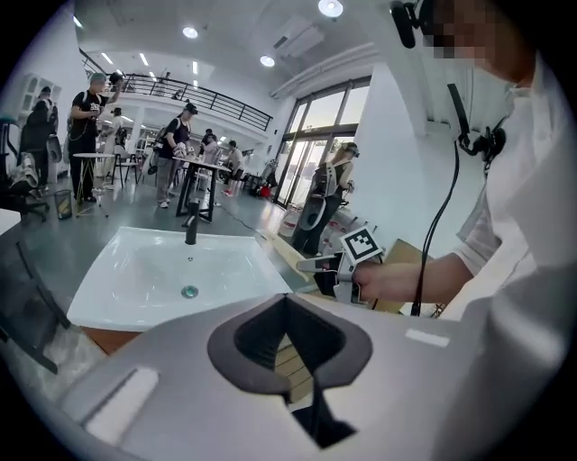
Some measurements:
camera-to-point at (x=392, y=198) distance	1.78 meters
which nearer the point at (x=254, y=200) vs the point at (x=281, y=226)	the point at (x=281, y=226)
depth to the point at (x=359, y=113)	2.47 meters
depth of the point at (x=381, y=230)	1.89 meters
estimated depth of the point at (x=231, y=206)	2.69 meters
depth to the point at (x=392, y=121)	1.65 meters
